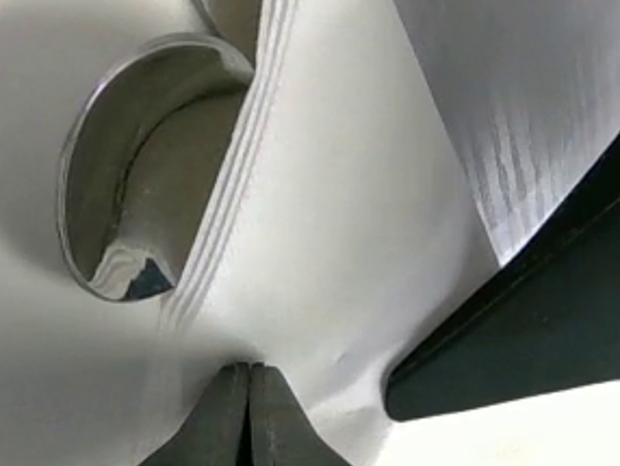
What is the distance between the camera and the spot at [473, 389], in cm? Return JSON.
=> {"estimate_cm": 18}
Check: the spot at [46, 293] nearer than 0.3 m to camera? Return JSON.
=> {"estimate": true}
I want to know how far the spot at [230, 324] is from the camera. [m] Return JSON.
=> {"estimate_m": 0.14}
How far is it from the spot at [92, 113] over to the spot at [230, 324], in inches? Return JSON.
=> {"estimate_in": 2}
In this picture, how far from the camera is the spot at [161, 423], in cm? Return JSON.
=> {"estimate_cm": 14}
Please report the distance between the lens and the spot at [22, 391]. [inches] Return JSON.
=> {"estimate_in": 5}
